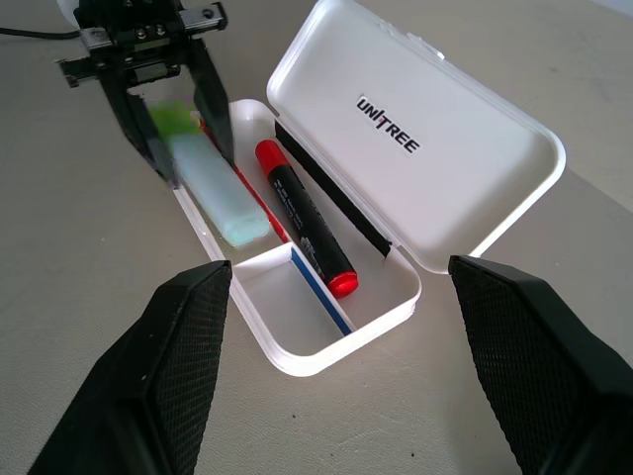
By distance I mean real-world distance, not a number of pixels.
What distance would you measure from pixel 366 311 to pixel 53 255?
7.08 inches

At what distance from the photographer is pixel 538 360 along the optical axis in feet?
0.217

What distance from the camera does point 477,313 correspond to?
0.291 feet

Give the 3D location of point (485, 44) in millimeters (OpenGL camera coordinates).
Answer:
(194, 215, -430)

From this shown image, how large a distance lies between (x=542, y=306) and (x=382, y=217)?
0.162 metres

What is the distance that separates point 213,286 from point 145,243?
6.31 inches

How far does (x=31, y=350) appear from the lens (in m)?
0.189

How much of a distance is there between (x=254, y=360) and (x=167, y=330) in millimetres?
135

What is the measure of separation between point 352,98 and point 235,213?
0.106 m

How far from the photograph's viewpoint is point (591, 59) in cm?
42.6

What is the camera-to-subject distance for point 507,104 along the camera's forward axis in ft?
0.611

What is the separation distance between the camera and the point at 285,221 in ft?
0.794

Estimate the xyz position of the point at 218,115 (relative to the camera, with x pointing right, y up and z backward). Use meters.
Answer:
(-0.055, 0.072, -0.231)

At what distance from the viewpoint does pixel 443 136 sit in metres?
0.206

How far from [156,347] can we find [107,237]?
195 mm

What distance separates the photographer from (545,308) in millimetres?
69

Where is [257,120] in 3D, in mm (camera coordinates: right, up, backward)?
(-41, 90, -302)

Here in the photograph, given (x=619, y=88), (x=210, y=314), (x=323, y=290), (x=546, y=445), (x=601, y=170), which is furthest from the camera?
(x=619, y=88)

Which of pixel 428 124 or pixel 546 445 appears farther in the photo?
pixel 428 124

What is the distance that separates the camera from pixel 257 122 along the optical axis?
0.302 meters

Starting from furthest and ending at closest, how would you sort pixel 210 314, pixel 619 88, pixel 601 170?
pixel 619 88
pixel 601 170
pixel 210 314

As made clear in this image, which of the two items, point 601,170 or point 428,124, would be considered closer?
point 428,124

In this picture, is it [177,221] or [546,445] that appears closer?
[546,445]
